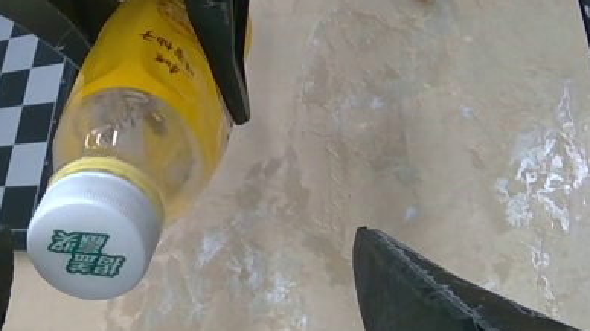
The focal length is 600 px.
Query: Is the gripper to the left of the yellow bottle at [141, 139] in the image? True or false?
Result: false
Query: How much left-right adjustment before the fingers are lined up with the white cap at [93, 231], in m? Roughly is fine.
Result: left: 0.02 m
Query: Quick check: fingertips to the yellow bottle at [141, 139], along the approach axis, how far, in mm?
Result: approximately 33 mm
